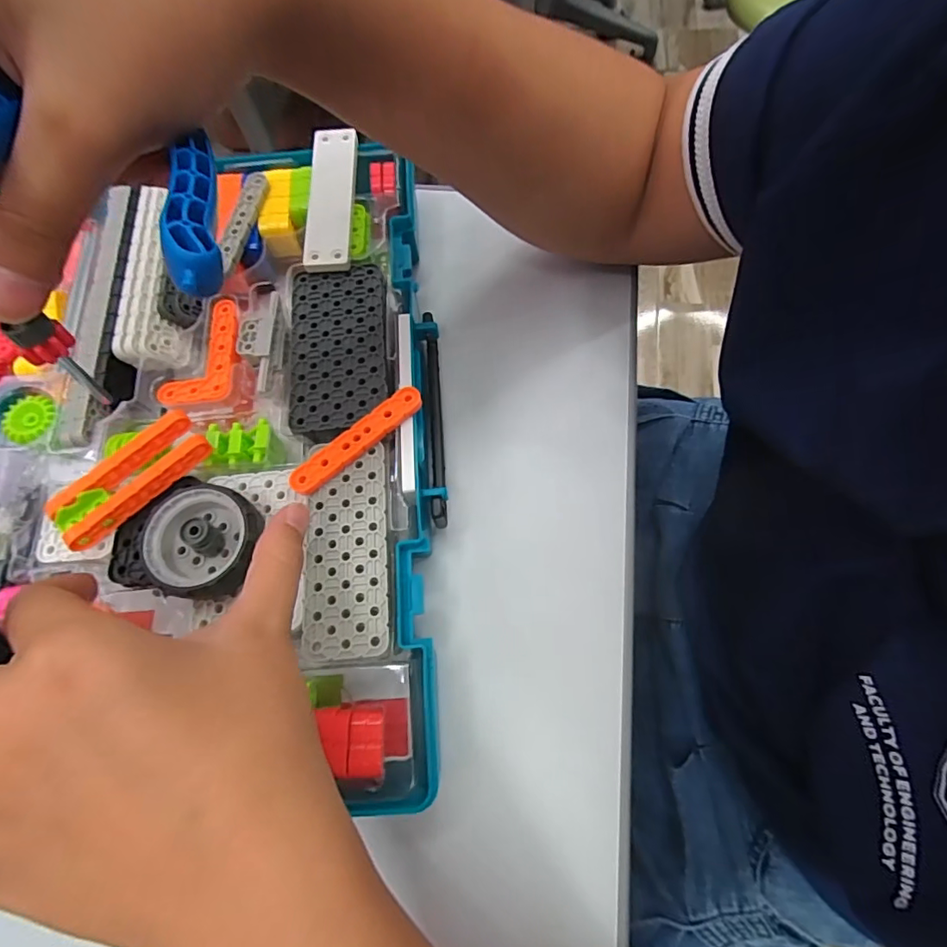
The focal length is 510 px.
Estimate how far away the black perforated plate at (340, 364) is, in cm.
27.2
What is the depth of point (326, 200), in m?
0.290
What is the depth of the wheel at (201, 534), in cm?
22.7
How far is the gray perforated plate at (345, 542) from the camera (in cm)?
23.4
